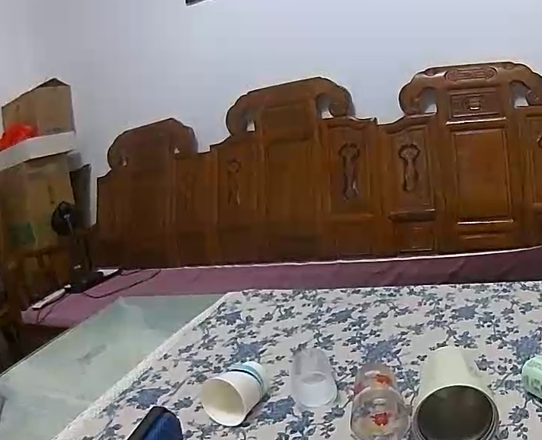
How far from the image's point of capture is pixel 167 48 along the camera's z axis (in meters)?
2.042

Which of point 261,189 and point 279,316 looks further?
point 261,189

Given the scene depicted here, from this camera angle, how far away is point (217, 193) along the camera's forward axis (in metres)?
1.956

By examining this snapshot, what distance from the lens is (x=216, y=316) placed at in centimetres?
98.6

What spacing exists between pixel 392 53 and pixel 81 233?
159.2 centimetres

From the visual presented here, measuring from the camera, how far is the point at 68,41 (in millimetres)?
2322

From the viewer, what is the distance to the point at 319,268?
5.241 feet

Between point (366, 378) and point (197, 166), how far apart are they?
159.9 centimetres

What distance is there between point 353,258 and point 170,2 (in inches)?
56.32

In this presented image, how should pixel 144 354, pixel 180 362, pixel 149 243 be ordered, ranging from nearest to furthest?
pixel 180 362
pixel 144 354
pixel 149 243

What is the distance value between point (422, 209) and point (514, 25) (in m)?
0.755

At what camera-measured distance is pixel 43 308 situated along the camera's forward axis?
1.730 m

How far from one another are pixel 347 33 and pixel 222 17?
0.570 m

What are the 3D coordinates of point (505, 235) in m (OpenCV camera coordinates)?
(0.773, 0.038, 1.421)

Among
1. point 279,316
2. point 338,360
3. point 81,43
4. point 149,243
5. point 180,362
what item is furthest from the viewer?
point 81,43

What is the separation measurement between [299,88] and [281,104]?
0.096 m

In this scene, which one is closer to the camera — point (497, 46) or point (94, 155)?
point (497, 46)

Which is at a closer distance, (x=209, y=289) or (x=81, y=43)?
(x=209, y=289)

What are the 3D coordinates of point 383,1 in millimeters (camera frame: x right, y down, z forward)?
(376, -827, 1591)

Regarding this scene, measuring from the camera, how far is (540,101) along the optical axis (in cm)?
137.4

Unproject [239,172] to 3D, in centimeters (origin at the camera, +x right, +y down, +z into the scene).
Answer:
(-13.0, -19.2, 190.6)

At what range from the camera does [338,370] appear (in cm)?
66.4

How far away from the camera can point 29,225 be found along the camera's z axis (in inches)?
78.99
